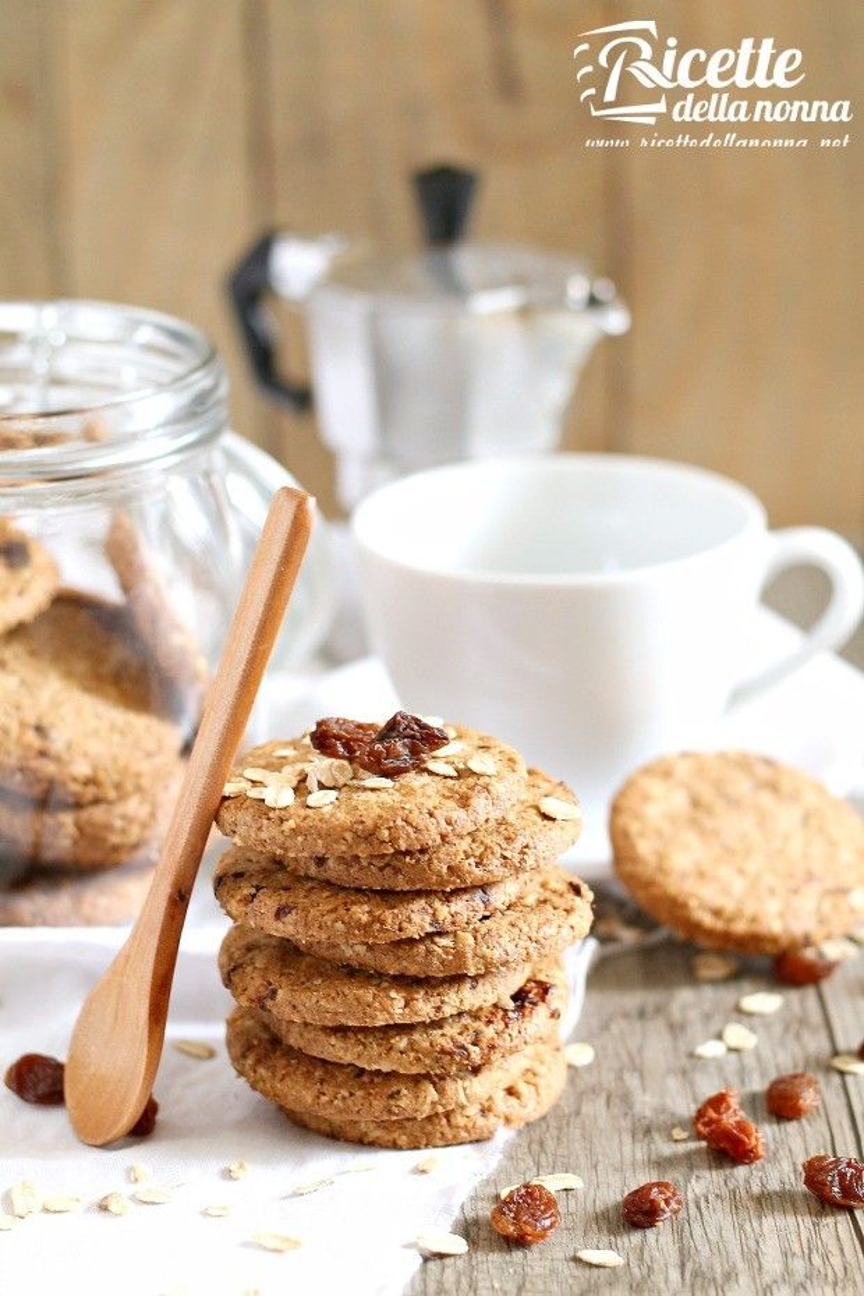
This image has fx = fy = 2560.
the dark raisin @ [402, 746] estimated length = 1.7 cm.
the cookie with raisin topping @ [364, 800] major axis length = 6.0 cm.
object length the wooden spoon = 13.6 cm.
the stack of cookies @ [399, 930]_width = 7.1 cm.
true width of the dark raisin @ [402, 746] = 1.1 cm.
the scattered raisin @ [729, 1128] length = 1.6 cm.
